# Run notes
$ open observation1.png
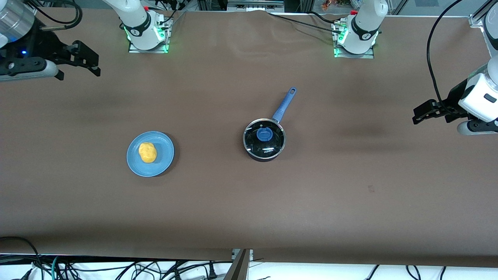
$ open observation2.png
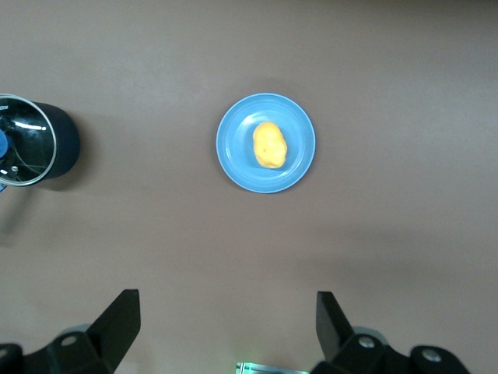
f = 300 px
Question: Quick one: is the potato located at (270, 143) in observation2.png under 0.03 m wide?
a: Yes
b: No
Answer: b: No

